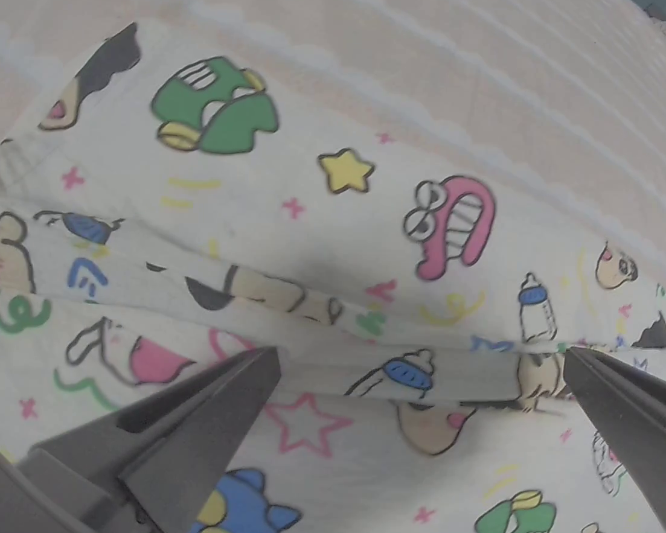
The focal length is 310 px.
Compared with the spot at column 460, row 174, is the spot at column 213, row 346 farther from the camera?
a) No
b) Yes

a

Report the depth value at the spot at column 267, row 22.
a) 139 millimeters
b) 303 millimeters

a

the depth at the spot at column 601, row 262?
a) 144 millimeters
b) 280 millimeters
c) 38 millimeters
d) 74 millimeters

a

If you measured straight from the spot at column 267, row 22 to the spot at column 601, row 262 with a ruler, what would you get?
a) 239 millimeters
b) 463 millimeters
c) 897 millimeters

a

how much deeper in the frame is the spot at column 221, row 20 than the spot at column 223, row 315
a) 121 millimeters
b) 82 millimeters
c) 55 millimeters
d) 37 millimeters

d

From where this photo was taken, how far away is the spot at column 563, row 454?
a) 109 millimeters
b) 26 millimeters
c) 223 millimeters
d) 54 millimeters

a

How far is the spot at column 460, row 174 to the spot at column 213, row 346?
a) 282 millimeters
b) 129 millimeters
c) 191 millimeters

b

